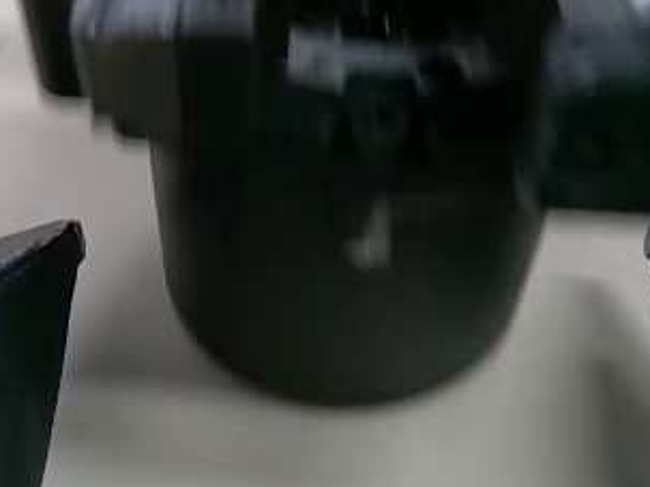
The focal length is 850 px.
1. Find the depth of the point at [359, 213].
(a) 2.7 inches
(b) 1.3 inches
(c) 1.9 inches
(a)
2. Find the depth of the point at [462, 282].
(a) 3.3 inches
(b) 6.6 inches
(a)
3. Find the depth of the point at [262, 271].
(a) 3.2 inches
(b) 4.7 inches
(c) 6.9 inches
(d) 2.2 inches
(a)
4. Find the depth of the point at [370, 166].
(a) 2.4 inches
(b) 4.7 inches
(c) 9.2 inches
(a)
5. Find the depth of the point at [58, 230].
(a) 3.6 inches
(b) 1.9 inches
(a)
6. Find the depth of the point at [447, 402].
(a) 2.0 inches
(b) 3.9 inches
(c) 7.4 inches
(b)
